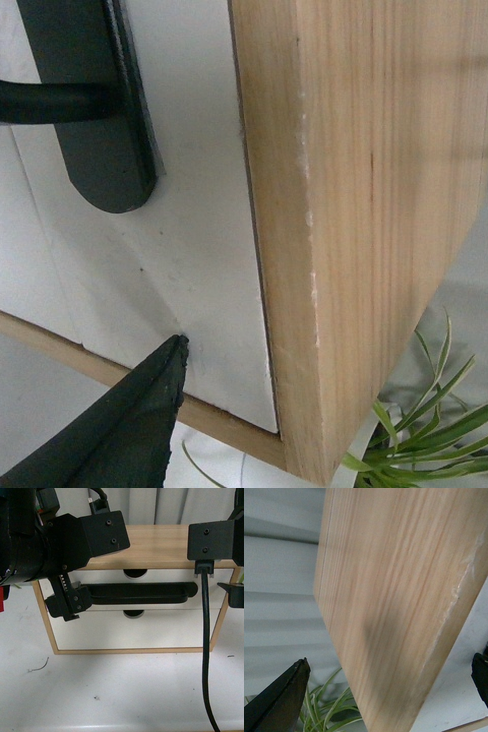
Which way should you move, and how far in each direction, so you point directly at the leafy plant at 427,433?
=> Slide 12.6 cm to the right and 32.7 cm down.
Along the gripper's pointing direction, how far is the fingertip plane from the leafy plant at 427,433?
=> Roughly 20.6 cm ahead of the tips.
